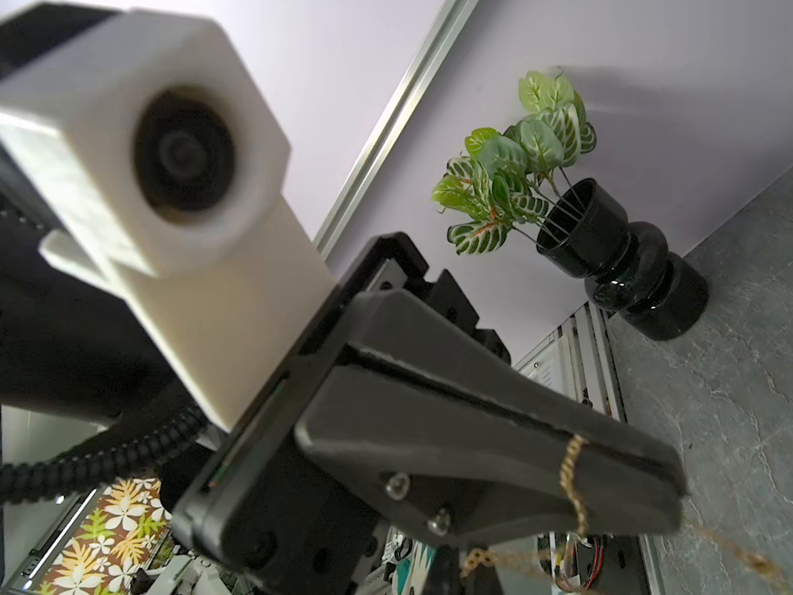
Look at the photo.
Question: If you measured the black vase near (642,284) with a tape, what would you get along its longest side? Use inches. Answer in JSON.
Answer: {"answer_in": 7.6}

